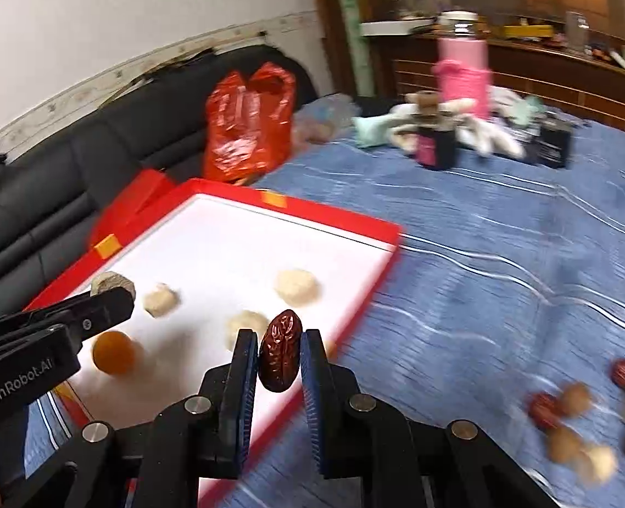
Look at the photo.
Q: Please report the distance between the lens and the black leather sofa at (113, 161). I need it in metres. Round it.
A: Roughly 0.92 m.
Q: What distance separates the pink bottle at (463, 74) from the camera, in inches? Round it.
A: Roughly 16 in.
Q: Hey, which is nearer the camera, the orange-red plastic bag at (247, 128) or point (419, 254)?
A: Point (419, 254).
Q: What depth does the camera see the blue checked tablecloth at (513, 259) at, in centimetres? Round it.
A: Roughly 25 cm.
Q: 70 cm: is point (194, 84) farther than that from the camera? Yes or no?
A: Yes.
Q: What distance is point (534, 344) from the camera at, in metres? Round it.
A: Roughly 0.19 m.
